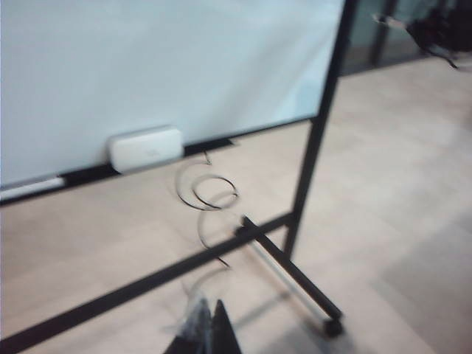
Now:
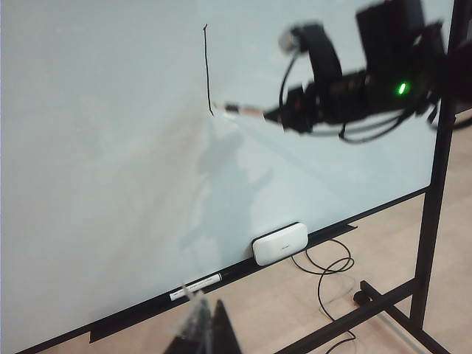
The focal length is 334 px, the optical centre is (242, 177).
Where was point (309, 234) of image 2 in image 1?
[185, 147]
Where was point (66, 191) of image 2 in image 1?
out of view
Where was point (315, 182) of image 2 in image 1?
[196, 80]
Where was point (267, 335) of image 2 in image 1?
[139, 267]
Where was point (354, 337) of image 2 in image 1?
[228, 267]
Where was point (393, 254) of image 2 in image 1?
[276, 194]
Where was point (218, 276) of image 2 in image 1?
[60, 181]
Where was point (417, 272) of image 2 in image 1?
[292, 204]
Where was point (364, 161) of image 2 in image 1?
[255, 68]
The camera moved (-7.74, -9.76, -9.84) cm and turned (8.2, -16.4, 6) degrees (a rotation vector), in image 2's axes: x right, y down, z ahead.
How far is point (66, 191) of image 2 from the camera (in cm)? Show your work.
Same point in image 1: out of view, so can't triangulate
Depth ≈ 52.6 cm
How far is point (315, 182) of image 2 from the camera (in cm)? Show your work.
Same point in image 1: (196, 80)
Lens distortion: small
With the camera's turn undone = (196, 80) rotated by (-8.2, 16.4, -6) degrees = (285, 131)
Shift in y = 131 - 182 = -51 px
Pixels from centre = 131 - 177 = -46 px
Depth = (focal length × move down - pixels from centre × move ahead) / shift = (334 × (-9.76) - (-46) × (-9.84)) / (-51) = (-3259.84 - 452.64) / (-51) = -3712.48 / (-51) = 72.8 cm
